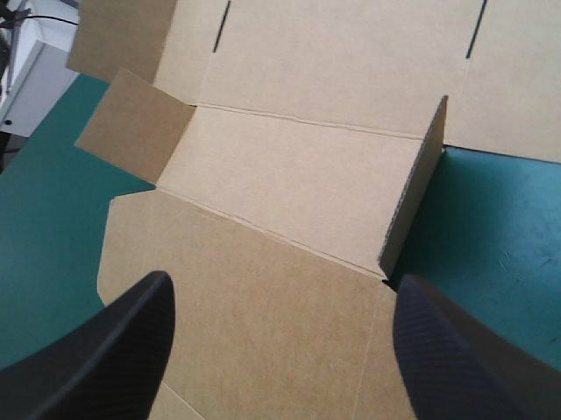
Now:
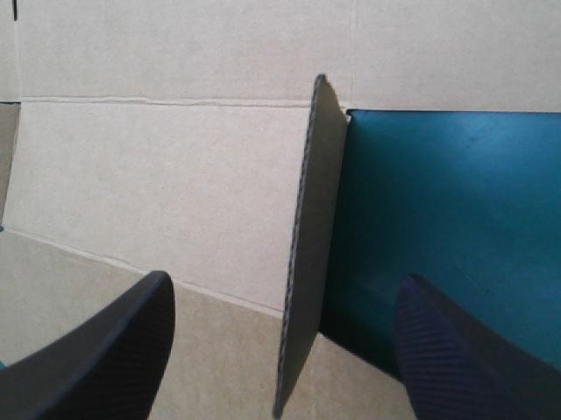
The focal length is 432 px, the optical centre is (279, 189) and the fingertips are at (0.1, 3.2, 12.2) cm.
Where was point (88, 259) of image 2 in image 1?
[219, 216]
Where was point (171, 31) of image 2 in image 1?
[329, 79]
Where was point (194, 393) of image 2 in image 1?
[270, 331]
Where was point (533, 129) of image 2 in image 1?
out of view
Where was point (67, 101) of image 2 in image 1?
[234, 110]
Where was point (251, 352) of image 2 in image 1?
[329, 297]
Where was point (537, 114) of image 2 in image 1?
out of view
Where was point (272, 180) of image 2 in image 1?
[376, 182]
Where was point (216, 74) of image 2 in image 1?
[353, 110]
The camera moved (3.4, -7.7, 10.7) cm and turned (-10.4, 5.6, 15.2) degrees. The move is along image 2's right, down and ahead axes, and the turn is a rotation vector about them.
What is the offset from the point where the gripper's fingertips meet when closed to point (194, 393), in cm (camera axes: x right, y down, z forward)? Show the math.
Same point in image 1: (270, 331)
Lens distortion: small
Without the rotation = (270, 331) rotated by (10.4, -5.6, -15.2) degrees = (255, 252)
Disparity in y = 252 - 393 = -141 px
Pixels from centre = 252 - 189 = 63 px
Depth = (focal length × move down - pixels from centre × move ahead) / disparity = (432 × (-7.7) - 63 × 10.7) / (-141) = (-3326.4 - 674.1) / (-141) = -4000.5 / (-141) = 28.4 cm
Right of the camera = (x - centre x) × depth / focal length = (194 - 279) × 28.4 / 432 = -5.6 cm
Down from the camera = (y - centre y) × depth / focal length = (393 - 189) × 28.4 / 432 = 13.4 cm
From the fingertips = (right, down, depth) - fingertips = (-5.6, 13.4, 28.4) - (0.1, 3.2, 12.2) = (-5.7, 10.2, 16.2) cm
Between the fingers? no
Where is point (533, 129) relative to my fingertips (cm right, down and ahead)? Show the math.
Same point in image 1: out of view, so can't triangulate
Estimated depth ≈ 16.0 cm
Right of the camera = (x - centre x) × depth / focal length = (533 - 279) × 16.0 / 432 = 9.4 cm
Down from the camera = (y - centre y) × depth / focal length = (129 - 189) × 16.0 / 432 = -2.2 cm
From the fingertips = (right, down, depth) - fingertips = (9.4, -2.2, 16.0) - (0.1, 3.2, 12.2) = (9.3, -5.4, 3.8) cm
Between the fingers? no
